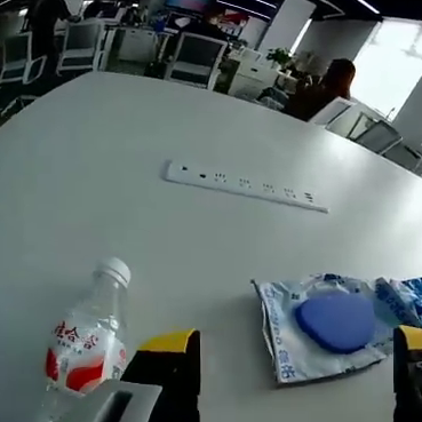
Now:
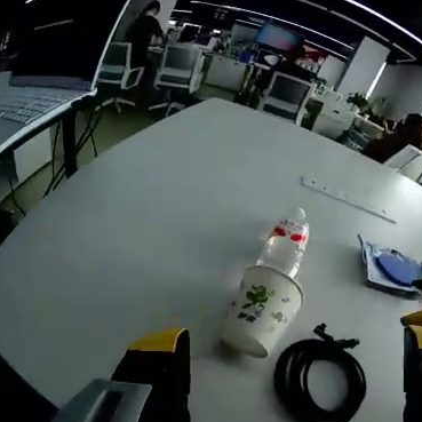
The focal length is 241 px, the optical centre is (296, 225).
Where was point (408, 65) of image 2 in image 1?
[336, 20]
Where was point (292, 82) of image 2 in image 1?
[201, 42]
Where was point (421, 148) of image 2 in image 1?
[349, 99]
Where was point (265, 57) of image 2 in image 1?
[176, 21]
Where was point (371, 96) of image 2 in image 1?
[295, 53]
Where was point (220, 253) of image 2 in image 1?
out of view
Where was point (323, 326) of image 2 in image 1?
out of view
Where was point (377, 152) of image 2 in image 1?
[302, 109]
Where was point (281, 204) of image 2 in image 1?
[110, 236]
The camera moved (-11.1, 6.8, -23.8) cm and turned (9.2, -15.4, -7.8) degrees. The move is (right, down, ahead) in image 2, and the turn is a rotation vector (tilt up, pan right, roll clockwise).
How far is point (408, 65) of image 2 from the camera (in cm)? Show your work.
In image 1: (336, 20)
Lens distortion: too large to triangulate
Depth ≈ 466.7 cm
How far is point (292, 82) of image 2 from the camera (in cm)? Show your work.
In image 1: (201, 42)
Lens distortion: too large to triangulate
Depth ≈ 217.8 cm
